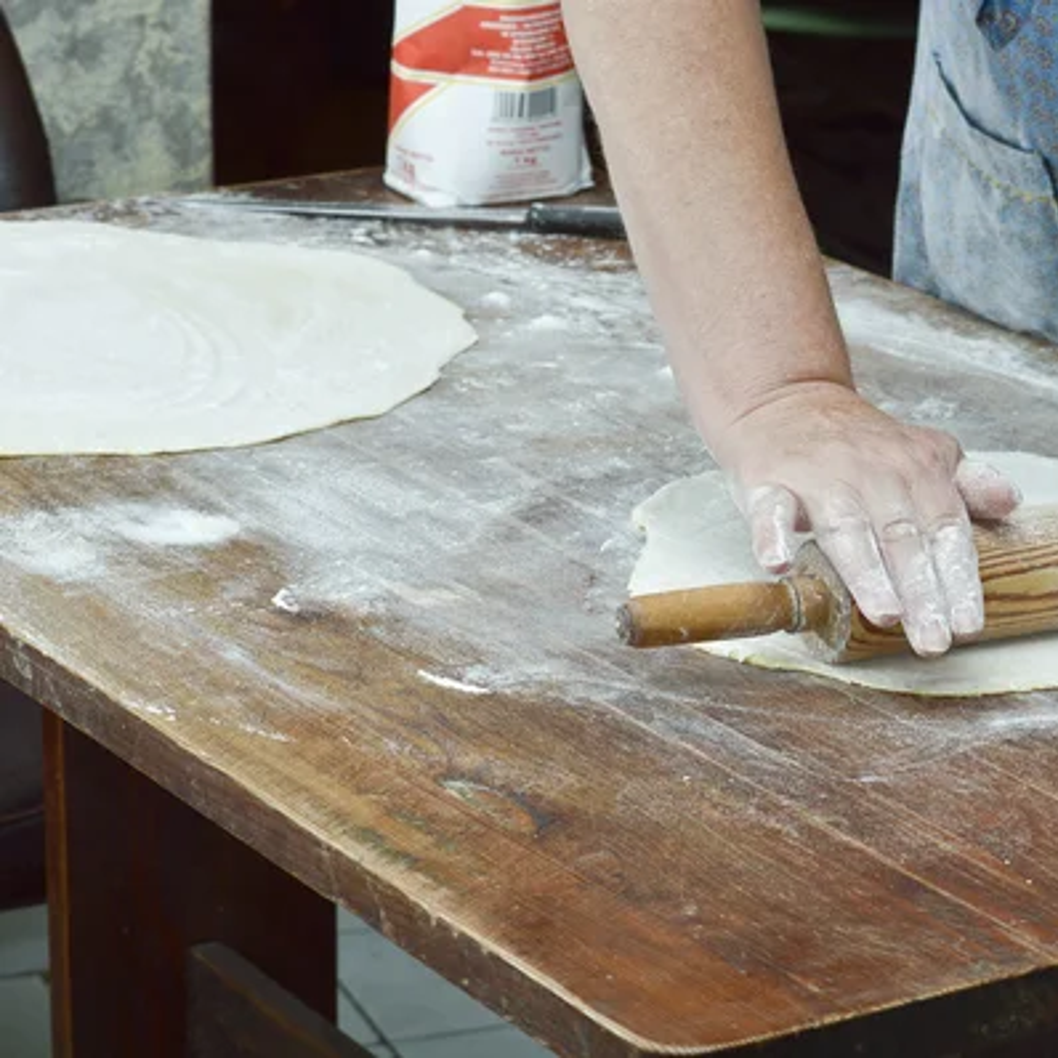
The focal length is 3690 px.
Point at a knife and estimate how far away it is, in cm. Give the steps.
Pixel: (458, 216)
Edge pixels: (182, 200), (623, 227)
Size in pixels = sqrt((623 - 182)^2 + (227 - 200)^2) = 442 px
Physical size ≈ 29.4 cm
Depth = focal length * physical size / size in pixels = 3690 * 29.4 / 442 = 245.4 cm
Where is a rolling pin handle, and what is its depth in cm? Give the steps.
Pixel: (716, 612)
Edge pixels: (615, 626), (809, 602)
Size in pixels = sqrt((809 - 615)^2 + (626 - 602)^2) = 195 px
Physical size ≈ 9.0 cm
Depth = focal length * physical size / size in pixels = 3690 * 9.0 / 195 = 170.3 cm
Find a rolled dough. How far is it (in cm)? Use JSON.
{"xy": [1008, 665], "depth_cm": 176.5}
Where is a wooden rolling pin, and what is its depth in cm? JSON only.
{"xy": [1051, 572], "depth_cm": 178.3}
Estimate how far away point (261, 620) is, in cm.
176.7
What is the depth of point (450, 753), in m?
1.639
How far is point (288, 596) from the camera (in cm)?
179.5
